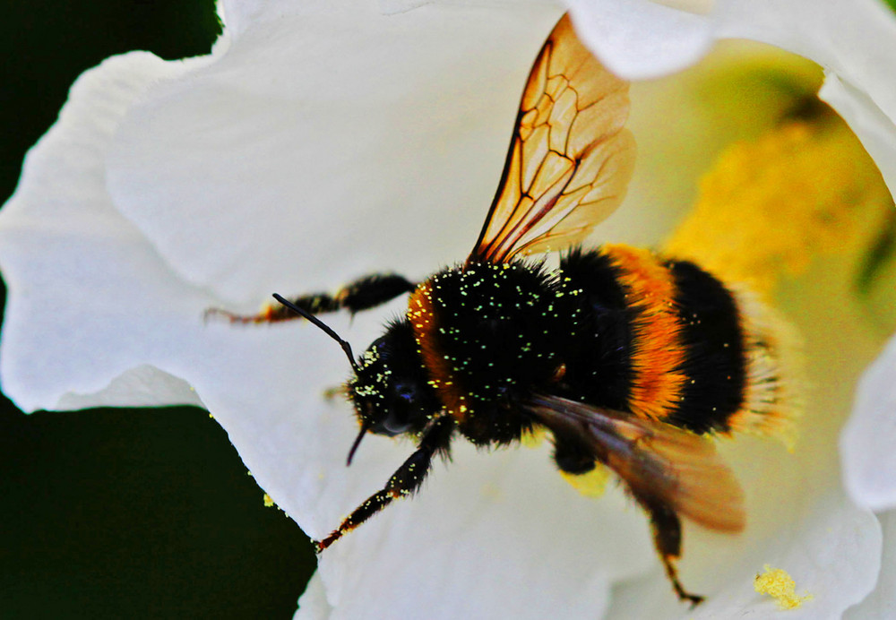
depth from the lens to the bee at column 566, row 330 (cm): 7
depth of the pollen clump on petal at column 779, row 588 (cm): 7
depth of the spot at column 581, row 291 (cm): 7
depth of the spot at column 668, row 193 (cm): 9
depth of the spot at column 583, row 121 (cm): 7
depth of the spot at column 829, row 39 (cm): 6
